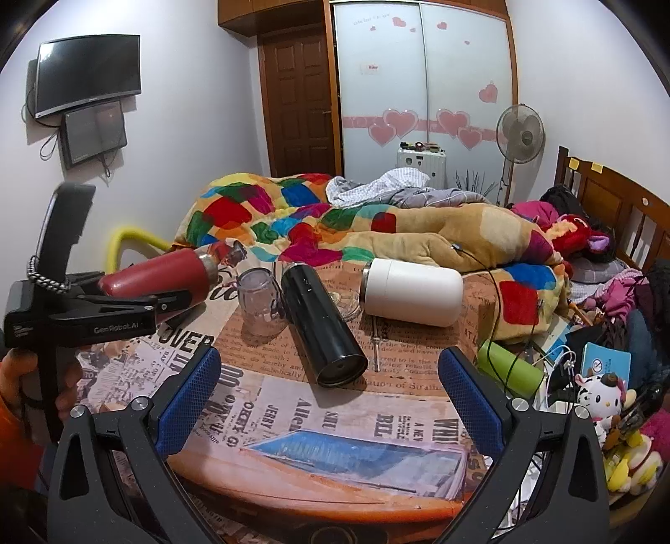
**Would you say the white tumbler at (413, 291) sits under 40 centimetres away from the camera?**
Yes

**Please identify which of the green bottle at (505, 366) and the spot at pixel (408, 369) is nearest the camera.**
spot at pixel (408, 369)

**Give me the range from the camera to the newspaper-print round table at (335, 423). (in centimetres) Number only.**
26.2

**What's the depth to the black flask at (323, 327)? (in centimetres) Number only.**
30.5

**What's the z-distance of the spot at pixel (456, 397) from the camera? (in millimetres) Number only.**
91

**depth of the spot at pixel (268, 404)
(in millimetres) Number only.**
286

